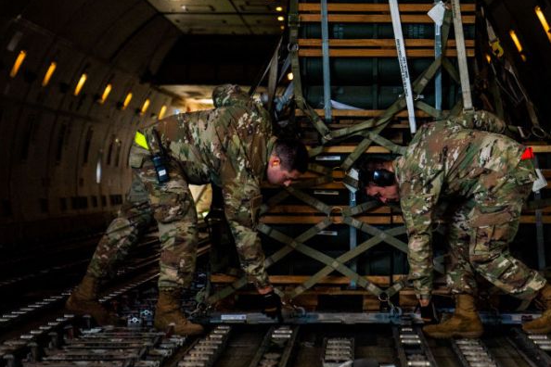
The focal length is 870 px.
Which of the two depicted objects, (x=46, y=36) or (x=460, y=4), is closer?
(x=460, y=4)

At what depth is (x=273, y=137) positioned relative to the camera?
22.2 ft

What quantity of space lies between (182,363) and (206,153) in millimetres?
1772

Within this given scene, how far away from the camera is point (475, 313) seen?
21.9 feet

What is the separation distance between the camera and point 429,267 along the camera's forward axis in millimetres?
6437

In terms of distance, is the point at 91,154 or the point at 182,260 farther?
the point at 91,154

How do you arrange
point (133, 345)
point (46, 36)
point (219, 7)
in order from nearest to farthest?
point (133, 345)
point (46, 36)
point (219, 7)

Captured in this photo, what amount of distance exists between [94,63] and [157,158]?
12052 millimetres

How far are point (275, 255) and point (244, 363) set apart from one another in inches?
59.8

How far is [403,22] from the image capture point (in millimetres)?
7709

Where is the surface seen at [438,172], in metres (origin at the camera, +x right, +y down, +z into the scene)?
(1.21, -0.08, 6.41)

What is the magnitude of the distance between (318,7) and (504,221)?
2675 mm

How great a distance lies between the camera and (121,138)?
22.8 m

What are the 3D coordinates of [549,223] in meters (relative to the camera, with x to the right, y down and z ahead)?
(2.38, 0.35, 7.48)

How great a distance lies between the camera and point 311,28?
307 inches

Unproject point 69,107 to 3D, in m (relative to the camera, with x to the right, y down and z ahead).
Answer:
(-4.26, -1.57, 18.27)

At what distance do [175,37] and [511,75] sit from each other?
14.9m

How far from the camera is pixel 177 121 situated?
6.97 m

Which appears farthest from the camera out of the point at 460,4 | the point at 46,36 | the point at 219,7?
the point at 219,7

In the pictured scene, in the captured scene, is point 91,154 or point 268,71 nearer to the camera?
point 268,71

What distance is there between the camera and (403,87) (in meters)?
7.51

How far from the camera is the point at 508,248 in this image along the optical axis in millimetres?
7380

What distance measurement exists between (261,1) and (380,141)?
1170 centimetres
